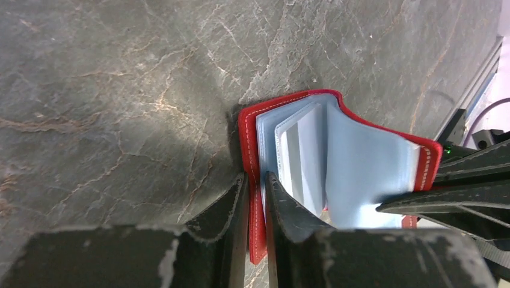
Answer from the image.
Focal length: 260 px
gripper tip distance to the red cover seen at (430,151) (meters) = 0.088
